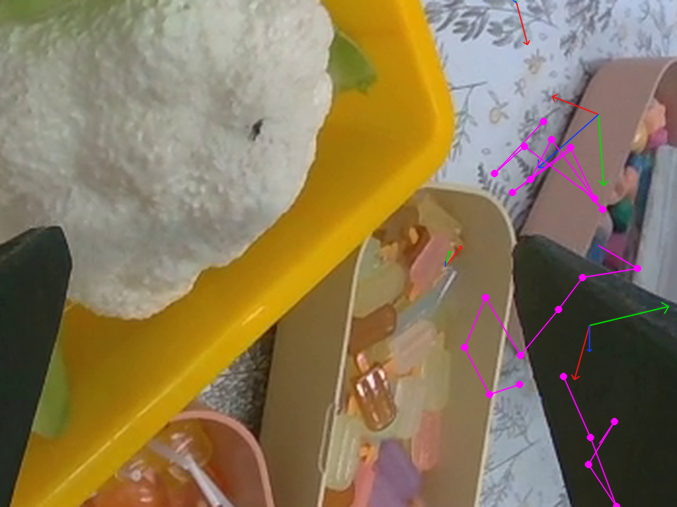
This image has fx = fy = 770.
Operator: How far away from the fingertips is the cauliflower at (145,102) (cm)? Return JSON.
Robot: {"answer_cm": 4.4}
